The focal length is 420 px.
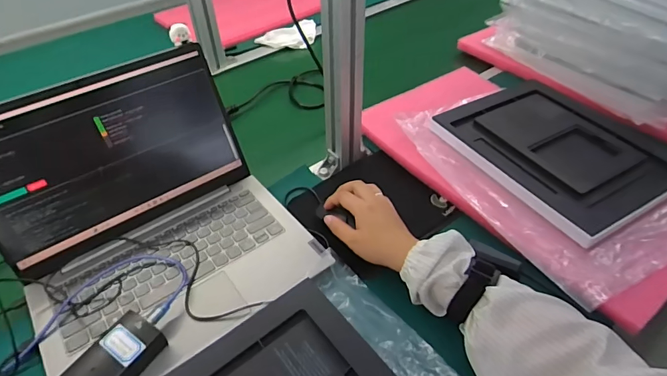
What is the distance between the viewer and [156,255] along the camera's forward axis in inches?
21.35

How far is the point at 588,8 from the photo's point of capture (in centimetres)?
72.1

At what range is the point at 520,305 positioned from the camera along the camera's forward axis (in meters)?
0.418

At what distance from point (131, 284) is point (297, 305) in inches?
8.37

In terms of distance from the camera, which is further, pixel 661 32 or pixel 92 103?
pixel 661 32

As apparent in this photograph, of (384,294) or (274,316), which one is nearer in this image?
(274,316)

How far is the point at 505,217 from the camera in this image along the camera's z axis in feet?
1.841

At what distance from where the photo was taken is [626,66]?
2.218 feet

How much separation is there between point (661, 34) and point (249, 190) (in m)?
0.660

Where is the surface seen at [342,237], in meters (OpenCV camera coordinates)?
(0.011, 0.064, 0.534)

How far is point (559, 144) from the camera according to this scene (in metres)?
0.624

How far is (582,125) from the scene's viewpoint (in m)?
0.646

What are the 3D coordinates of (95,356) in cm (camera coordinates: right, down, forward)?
(-23.9, 16.9, 41.8)

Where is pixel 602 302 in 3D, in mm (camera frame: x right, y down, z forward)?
(294, 125, 457)

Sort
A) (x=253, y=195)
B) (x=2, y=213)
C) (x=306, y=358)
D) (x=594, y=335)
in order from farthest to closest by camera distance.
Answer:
(x=253, y=195)
(x=2, y=213)
(x=306, y=358)
(x=594, y=335)

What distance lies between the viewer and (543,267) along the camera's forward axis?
1.652 feet

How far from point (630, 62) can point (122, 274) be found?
81.2cm

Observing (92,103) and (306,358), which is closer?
(306,358)

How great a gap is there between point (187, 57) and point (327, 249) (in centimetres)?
32.3

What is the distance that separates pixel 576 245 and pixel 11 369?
657 millimetres

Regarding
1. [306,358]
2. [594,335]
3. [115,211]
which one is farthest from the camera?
[115,211]

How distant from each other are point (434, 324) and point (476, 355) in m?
0.064

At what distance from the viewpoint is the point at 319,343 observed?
1.431ft
